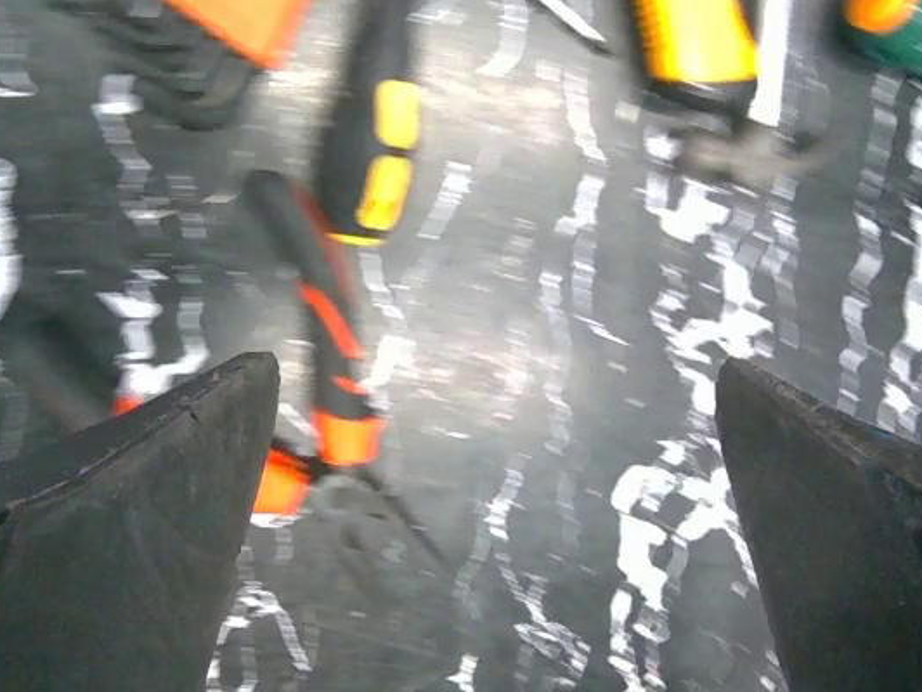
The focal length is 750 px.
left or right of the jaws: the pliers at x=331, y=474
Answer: Left, judging by the image.
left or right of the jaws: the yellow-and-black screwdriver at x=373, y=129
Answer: Left, judging by the image.
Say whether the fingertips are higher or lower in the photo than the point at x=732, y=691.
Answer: The fingertips are higher in the photo.
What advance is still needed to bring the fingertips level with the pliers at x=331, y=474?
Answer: Approximately 3.1 cm.
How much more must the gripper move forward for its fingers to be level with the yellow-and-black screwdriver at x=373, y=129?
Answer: I'd say 9.5 cm.
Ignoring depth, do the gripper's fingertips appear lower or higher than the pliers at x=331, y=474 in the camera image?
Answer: The gripper's fingertips are higher in the camera image.
